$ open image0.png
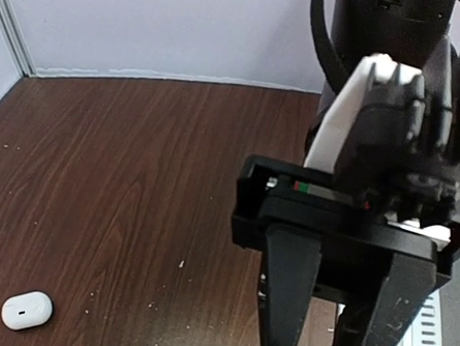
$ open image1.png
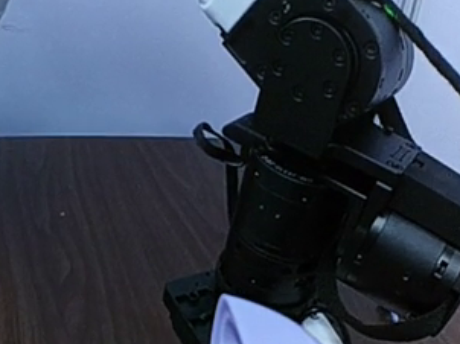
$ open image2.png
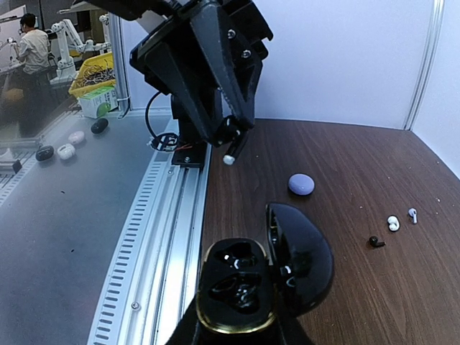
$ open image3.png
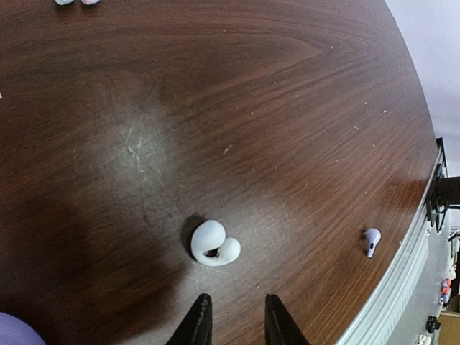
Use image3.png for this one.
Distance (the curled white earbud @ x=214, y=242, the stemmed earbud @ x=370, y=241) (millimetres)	174
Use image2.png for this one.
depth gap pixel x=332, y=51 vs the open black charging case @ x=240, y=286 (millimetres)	554
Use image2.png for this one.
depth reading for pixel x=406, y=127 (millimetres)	765
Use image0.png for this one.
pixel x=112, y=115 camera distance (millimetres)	583
